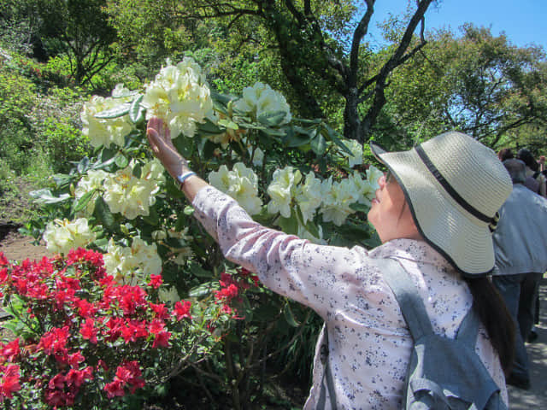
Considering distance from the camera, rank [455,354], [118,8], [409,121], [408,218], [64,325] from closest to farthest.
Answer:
[455,354] → [408,218] → [64,325] → [409,121] → [118,8]

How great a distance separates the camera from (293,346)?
3.13 m

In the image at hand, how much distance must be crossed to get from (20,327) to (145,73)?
1745 centimetres

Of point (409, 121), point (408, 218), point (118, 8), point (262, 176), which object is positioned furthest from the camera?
point (118, 8)

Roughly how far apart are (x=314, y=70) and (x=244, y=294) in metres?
4.81

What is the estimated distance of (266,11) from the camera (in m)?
5.71

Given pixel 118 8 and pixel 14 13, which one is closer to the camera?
pixel 118 8

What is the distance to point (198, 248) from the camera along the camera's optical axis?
6.41 ft

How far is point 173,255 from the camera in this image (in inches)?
75.6

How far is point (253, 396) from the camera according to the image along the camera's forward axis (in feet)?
9.16

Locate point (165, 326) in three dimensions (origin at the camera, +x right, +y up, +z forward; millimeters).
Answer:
(-369, -415, 1373)

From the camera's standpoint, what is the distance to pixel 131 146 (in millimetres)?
1648

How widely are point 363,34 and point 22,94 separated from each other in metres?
8.65

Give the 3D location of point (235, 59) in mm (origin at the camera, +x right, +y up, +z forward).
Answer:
(-759, 2906, 8031)

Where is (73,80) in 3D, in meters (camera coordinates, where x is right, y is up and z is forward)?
(-8.55, 5.30, 17.17)

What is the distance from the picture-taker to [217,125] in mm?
1519

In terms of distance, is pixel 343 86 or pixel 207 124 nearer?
pixel 207 124

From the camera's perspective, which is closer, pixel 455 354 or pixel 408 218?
pixel 455 354

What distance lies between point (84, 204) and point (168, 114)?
569 mm

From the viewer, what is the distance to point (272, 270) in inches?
40.3

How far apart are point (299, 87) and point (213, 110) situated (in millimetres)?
4499

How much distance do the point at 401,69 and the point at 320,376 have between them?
908cm

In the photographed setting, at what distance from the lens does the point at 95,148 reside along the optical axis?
5.59ft
